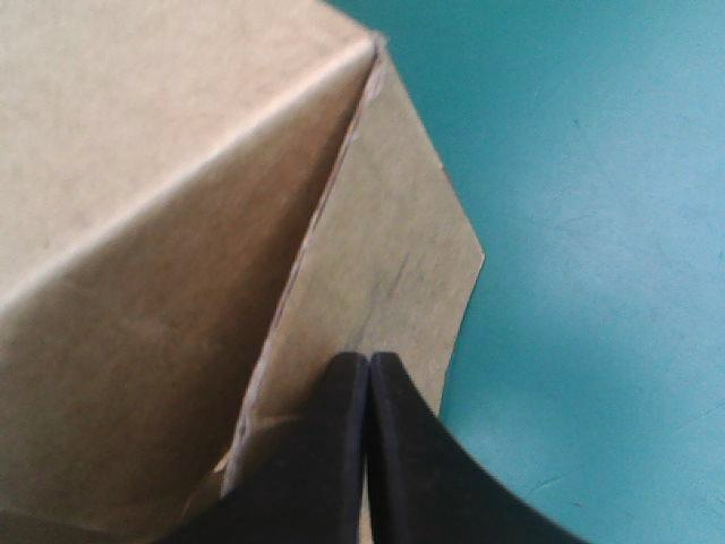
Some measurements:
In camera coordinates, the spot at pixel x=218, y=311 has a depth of ten centimetres.
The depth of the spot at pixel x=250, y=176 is nine centimetres.
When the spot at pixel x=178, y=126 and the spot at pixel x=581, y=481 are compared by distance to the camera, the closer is the spot at pixel x=178, y=126.
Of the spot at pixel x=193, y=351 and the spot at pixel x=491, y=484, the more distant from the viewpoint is the spot at pixel x=193, y=351.
